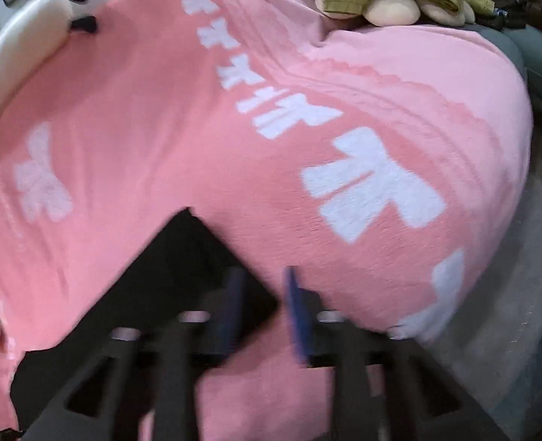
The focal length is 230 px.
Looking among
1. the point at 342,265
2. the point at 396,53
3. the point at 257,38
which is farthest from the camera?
the point at 257,38

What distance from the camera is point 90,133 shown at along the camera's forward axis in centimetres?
41.4

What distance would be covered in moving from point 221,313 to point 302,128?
8.66 inches

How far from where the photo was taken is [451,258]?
0.120 m

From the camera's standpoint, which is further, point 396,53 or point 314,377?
point 396,53

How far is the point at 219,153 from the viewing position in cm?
29.4

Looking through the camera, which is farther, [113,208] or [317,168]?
[113,208]

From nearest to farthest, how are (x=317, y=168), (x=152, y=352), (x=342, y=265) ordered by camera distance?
(x=152, y=352) < (x=342, y=265) < (x=317, y=168)

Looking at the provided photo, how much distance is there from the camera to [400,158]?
176 millimetres

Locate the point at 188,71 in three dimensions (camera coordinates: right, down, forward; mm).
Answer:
(-192, -349, 447)

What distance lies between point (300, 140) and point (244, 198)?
87 millimetres

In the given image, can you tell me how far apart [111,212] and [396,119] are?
19.19 inches

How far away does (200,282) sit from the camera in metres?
0.176

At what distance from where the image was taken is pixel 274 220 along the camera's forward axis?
190mm

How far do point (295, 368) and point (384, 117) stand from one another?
245 millimetres

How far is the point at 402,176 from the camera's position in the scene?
16.5cm

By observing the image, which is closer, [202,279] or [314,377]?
[314,377]

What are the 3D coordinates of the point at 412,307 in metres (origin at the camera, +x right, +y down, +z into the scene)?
(0.087, 0.054, 0.118)

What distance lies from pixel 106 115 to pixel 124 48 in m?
0.199

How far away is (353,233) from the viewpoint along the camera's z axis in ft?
0.517

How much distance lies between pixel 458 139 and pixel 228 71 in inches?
19.33

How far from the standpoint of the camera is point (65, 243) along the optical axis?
422 millimetres

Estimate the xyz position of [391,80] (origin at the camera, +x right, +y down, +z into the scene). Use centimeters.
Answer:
(17.1, -19.4, 25.4)
